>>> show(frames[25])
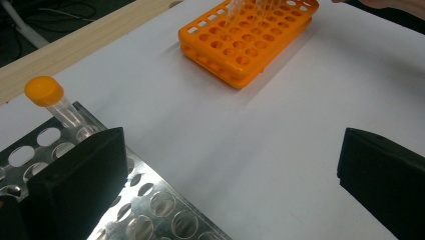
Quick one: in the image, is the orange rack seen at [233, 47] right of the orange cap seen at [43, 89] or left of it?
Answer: Right.
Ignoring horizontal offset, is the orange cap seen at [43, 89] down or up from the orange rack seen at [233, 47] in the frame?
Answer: Down.
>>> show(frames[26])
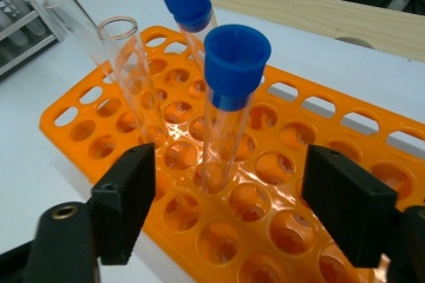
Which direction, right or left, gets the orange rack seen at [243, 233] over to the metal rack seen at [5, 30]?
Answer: Left.
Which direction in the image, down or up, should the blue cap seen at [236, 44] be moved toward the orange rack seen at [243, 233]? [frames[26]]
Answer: Down.
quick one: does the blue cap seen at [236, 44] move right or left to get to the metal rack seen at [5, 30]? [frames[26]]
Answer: Left.
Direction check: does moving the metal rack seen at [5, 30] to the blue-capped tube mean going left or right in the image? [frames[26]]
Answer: Right.
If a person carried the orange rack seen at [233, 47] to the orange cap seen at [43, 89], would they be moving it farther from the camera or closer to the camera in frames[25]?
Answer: Closer.
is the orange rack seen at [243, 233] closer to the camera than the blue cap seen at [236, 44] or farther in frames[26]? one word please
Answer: Farther.
